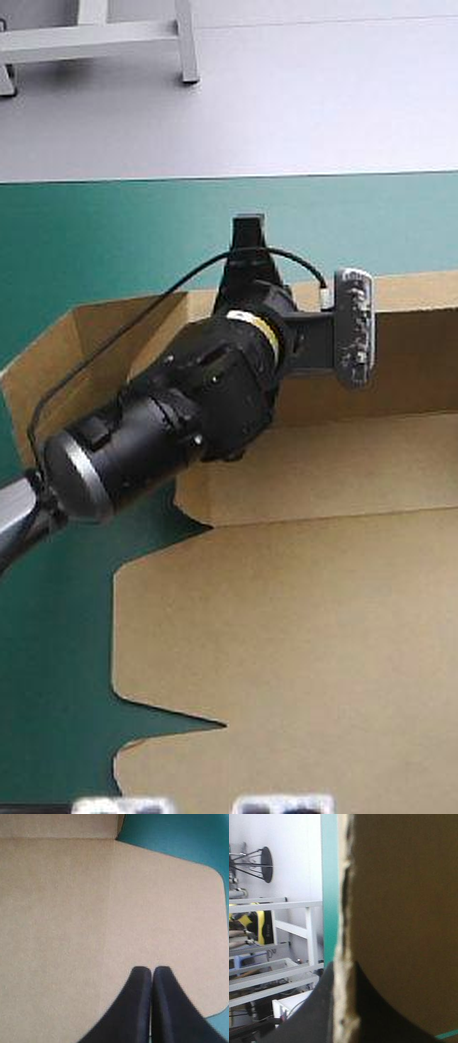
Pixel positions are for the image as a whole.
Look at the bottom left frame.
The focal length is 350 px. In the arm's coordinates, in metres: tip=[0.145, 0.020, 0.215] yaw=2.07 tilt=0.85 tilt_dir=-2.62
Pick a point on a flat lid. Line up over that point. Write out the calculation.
Flat lid: pixel (29, 924)
Where the gripper would land: (151, 1037)
Error right in the picture ≈ -0.100 m
Error up in the picture ≈ 0.084 m
Picture right, in the arm's axes = (cos(yaw), sin(yaw)) = (cos(2.07), sin(2.07)) = (-0.479, 0.878)
Picture up, in the arm's axes = (-sin(yaw), cos(yaw)) = (-0.878, -0.479)
Move = error right · picture right + error up · picture up = -0.100 · (-0.479, 0.878) + 0.084 · (-0.878, -0.479) = (-0.026, -0.128) m
Target = tip + move = (0.145, 0.020) + (-0.026, -0.128) = (0.119, -0.108) m
Distance to move = √((-0.026)² + (-0.128)²) = 0.131 m
Lined up to begin with (within 0.02 m)? 0.131 ≥ 0.02, so no
